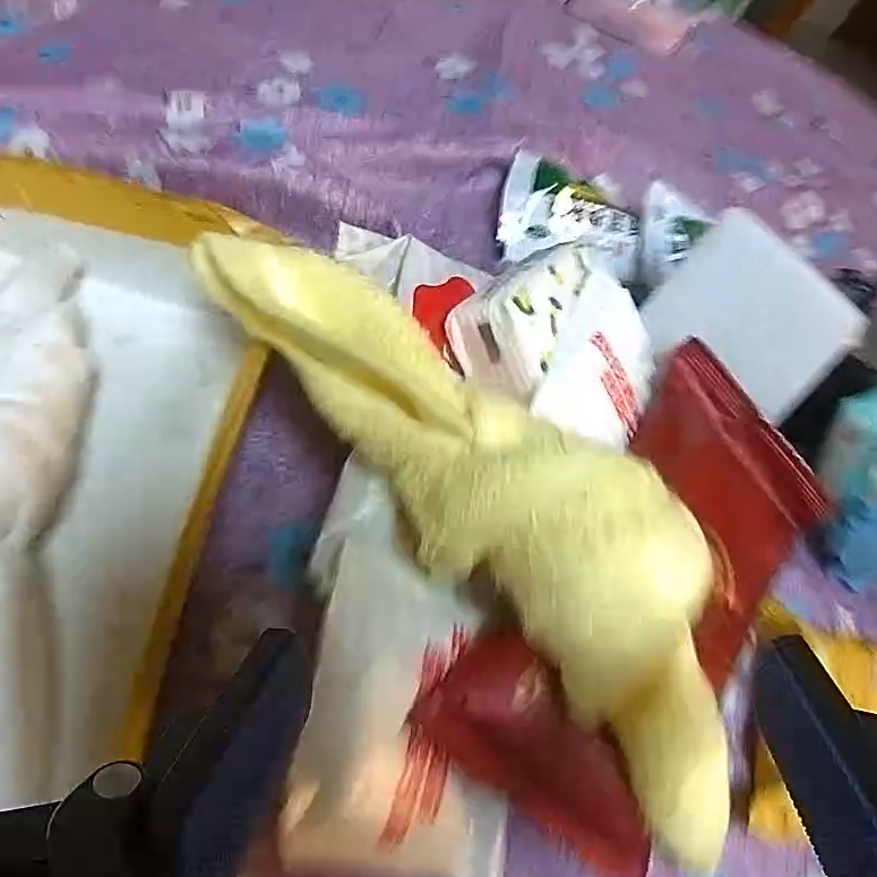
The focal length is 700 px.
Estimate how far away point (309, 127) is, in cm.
23.9
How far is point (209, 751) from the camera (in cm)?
7.5
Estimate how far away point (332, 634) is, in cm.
13.8
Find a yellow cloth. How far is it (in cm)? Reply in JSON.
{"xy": [599, 560], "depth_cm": 14.3}
